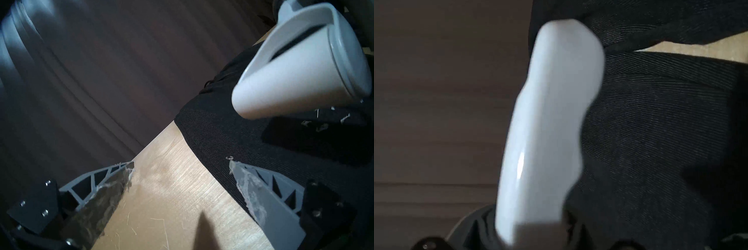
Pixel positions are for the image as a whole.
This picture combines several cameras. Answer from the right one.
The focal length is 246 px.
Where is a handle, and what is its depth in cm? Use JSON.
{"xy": [546, 126], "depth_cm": 8.2}
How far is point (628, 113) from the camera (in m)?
0.19
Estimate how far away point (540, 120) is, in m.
0.08
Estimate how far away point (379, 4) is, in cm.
91.6
